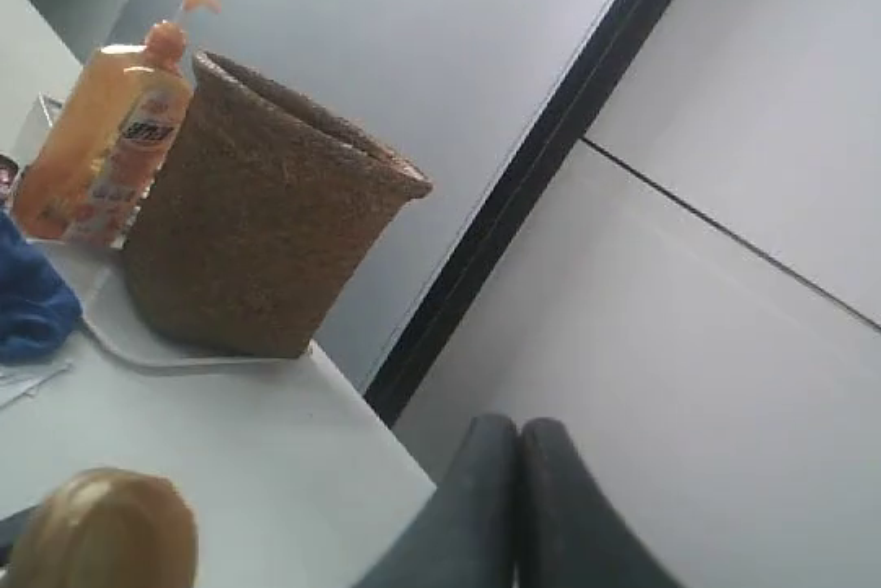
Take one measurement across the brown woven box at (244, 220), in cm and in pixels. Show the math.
Actual span ~ 20.4 cm
Opposite edges: (158, 177), (350, 273)
Span in the image = sqrt((350 - 158)**2 + (273 - 177)**2) = 215 px
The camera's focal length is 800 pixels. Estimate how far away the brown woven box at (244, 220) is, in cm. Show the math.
Distance from the camera = focal length * actual span / span in the image = 800 * 20.4 / 215 = 75.9 cm
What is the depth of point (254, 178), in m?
0.730
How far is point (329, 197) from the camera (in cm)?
75.8
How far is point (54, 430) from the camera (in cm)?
56.5
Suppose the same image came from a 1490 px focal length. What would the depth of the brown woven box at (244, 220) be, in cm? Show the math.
Distance from the camera = focal length * actual span / span in the image = 1490 * 20.4 / 215 = 141.4 cm
